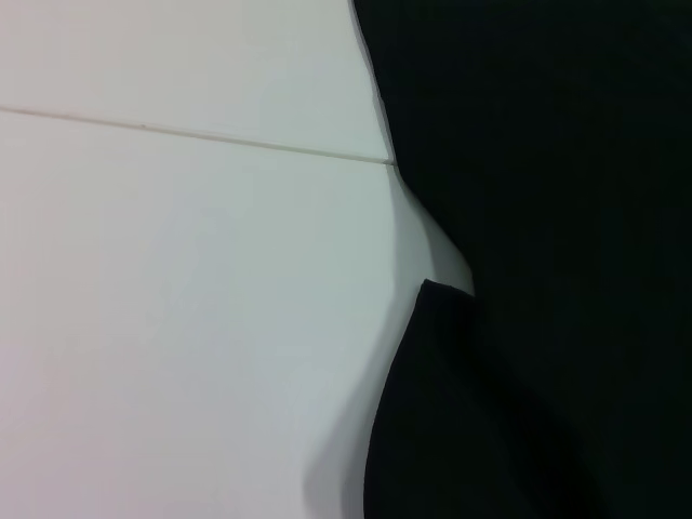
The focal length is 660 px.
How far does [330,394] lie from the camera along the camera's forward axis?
23.9 cm

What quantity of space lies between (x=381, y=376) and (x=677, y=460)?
115 mm

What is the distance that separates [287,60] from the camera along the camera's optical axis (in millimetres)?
384

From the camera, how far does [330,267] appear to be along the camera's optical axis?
282 mm

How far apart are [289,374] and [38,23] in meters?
0.242

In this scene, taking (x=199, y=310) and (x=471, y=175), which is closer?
(x=199, y=310)

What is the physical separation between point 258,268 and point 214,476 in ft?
0.298

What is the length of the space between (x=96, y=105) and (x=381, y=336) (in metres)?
0.176

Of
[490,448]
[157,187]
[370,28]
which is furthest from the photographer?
[370,28]

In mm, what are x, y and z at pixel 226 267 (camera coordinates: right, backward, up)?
(-46, -269, -2)

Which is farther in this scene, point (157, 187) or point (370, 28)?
point (370, 28)

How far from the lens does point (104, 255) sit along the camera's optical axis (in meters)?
0.258

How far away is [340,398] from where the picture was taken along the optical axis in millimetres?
239

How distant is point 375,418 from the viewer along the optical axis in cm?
23.8

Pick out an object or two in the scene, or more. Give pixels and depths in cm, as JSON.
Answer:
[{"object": "worktop", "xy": [161, 324], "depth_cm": 24.3}]

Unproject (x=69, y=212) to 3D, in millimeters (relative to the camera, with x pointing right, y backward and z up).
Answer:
(-109, -269, 21)

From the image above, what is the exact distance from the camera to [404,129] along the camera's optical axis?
1.191ft

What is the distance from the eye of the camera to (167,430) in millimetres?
215
